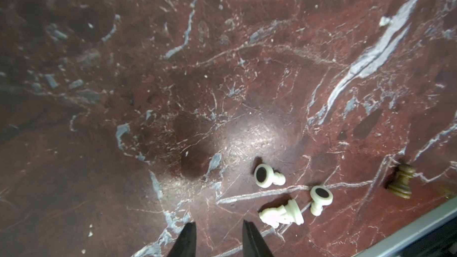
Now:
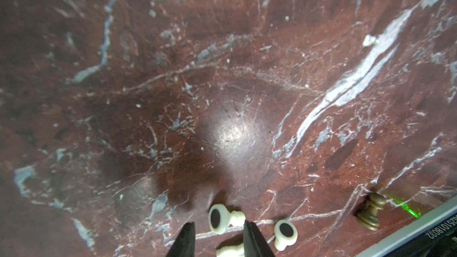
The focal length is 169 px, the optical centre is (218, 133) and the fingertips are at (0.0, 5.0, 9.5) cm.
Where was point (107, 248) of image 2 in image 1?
[171, 201]
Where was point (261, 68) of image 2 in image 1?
[297, 45]
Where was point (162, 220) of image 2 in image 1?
[215, 178]
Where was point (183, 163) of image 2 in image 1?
[235, 125]
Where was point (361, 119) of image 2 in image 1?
[383, 90]
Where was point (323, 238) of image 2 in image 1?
[356, 210]
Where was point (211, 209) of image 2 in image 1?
[256, 169]
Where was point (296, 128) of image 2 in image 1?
[327, 97]
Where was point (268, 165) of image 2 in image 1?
[303, 131]
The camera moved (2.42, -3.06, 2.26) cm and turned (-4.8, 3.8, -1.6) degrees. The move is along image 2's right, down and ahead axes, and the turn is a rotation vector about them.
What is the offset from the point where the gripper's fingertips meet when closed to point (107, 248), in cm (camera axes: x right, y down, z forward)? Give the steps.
Match in image 1: (171, 201)
Lens distortion: small
With the camera's turn undone = (171, 201) rotated by (4.8, -3.8, 1.6) degrees = (159, 185)
Shift in y = 185 - 248 = -63 px
Pixels from centre = 185 - 133 = 52 px
Depth = (focal length × move down - pixels from centre × move ahead) / shift = (169 × (-3.06) - 52 × 2.26) / (-63) = (-517.14 - 117.52) / (-63) = -634.66 / (-63) = 10.1 cm
Right of the camera ≈ -6.7 cm
Down from the camera ≈ 6.4 cm
From the fingertips = (right, down, depth) - fingertips = (-6.7, 6.4, 10.1) - (0.0, 5.0, 9.5) = (-6.7, 1.4, 0.6) cm
Is that point where the fingertips would close? no
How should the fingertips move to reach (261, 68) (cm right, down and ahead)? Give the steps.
Match in image 1: (297, 45)
Lens distortion: small, but non-square pixels can throw off triangulation
Depth by eye ≈ 8.8 cm
Right of the camera ≈ 2.2 cm
Down from the camera ≈ -3.2 cm
From the fingertips = (right, down, depth) - fingertips = (2.2, -3.2, 8.8) - (0.0, 5.0, 9.5) = (2.2, -8.2, -0.7) cm
Is that point where the fingertips would close? no
